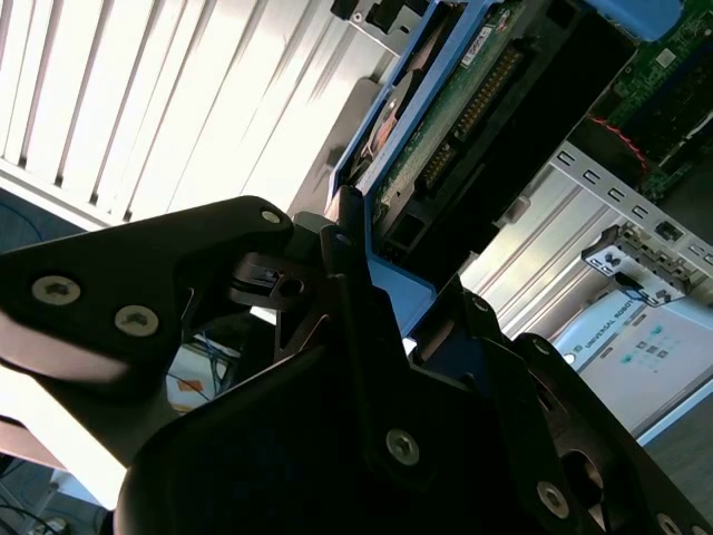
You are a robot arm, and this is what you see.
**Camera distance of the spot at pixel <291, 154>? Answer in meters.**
0.456

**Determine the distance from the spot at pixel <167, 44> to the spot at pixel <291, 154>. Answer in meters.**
0.151

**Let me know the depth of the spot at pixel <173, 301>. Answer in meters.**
0.076

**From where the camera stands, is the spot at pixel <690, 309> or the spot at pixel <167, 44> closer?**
spot at pixel <167, 44>

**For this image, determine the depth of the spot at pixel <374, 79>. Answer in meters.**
0.416

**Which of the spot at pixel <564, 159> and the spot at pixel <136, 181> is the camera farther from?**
spot at pixel <136, 181>

